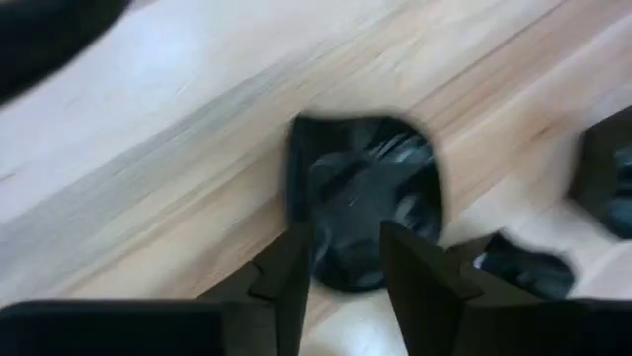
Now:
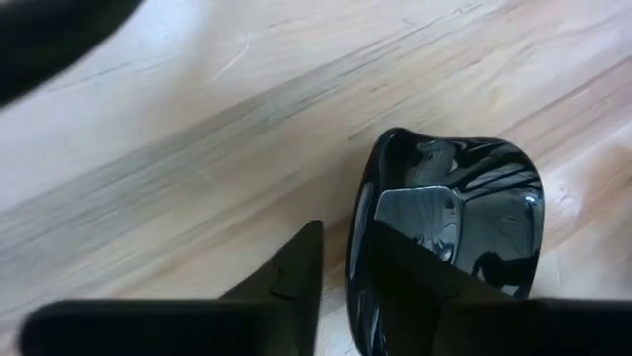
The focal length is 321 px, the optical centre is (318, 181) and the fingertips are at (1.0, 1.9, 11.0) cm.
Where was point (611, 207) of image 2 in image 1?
[528, 158]
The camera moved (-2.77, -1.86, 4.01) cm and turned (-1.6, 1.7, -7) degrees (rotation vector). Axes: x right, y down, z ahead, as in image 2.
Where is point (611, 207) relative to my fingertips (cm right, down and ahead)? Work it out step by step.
Match in image 1: (528, 158)
Lens distortion: small
Corrected for the turn = (528, 158) rotated by (1.6, -1.7, 7) degrees = (517, 174)
Shift in x = 517 - 611 = -94 px
Pixels from centre = 517 - 318 = 199 px
Depth = (focal length · move right - pixels from centre · move ahead) / shift = (321 · (-2.77) - 199 · 4.01) / (-94) = (-889.17 - 797.99) / (-94) = -1687.16 / (-94) = 17.9 cm
Right of the camera ≈ 16.6 cm
Down from the camera ≈ 1.5 cm
Offset = (right, down, depth) - fingertips = (16.6, 1.5, 17.9) - (1.0, 1.9, 11.0) = (15.6, -0.4, 6.9) cm
Between the fingers? no
